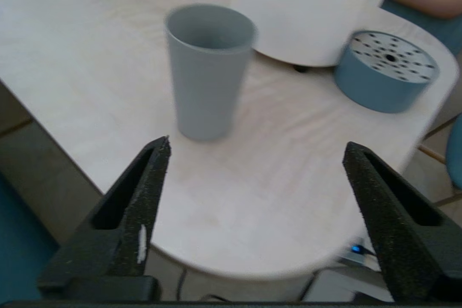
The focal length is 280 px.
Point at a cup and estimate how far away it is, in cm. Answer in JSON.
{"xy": [209, 71], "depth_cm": 23.0}
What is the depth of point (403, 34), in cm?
55.6
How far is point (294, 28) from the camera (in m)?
0.36
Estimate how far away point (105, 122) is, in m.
0.31
